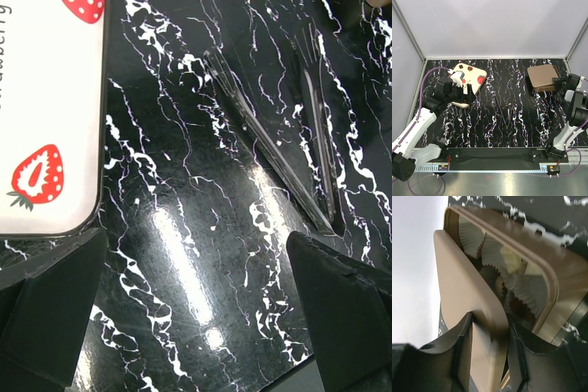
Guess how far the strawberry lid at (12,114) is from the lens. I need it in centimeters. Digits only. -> 30.7
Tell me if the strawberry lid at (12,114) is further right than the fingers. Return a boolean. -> false
